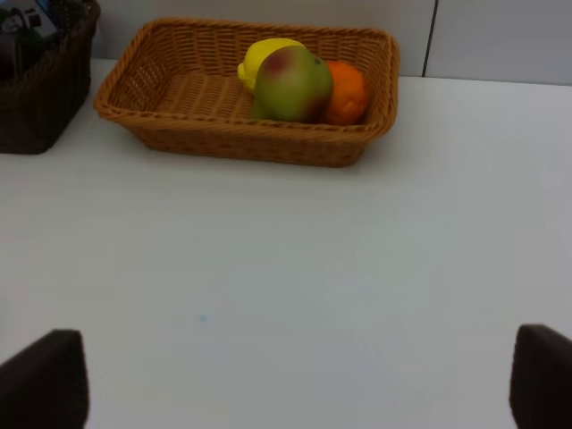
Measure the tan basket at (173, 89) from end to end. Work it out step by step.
Actual size: about 30.1 cm
Edges: (103, 83), (396, 100)
Size in the image = sqrt((396 - 103)^2 + (100 - 83)^2) = 293 px
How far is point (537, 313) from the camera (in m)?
0.45
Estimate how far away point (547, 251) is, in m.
0.49
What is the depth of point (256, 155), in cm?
57.1
